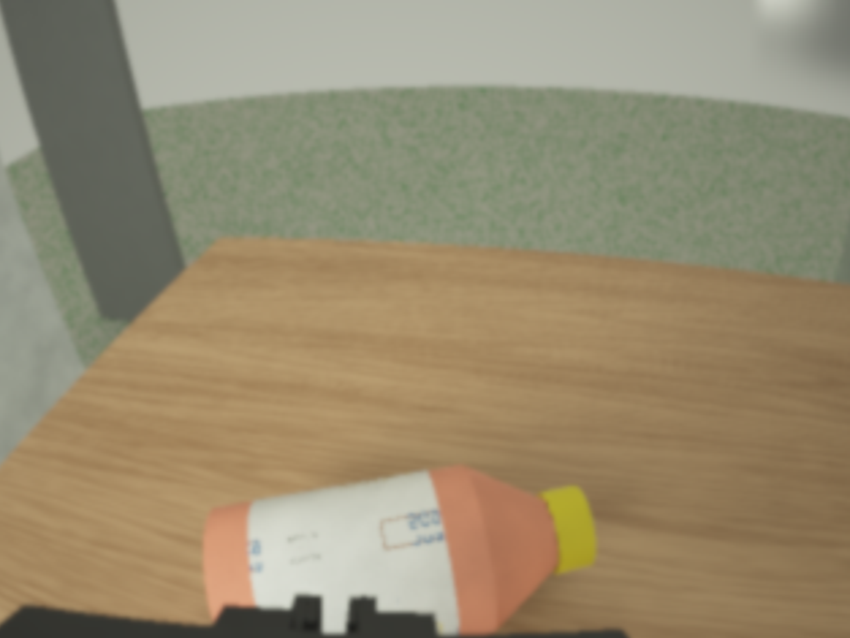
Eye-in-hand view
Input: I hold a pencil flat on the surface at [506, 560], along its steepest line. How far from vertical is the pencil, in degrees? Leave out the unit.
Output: 32
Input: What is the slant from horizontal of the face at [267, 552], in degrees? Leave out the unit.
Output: 17
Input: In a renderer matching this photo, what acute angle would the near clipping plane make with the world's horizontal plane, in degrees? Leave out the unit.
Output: 57
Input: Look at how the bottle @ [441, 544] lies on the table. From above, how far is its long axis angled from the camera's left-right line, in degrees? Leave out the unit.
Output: 10
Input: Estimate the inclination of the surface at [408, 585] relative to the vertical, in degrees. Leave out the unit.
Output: 39
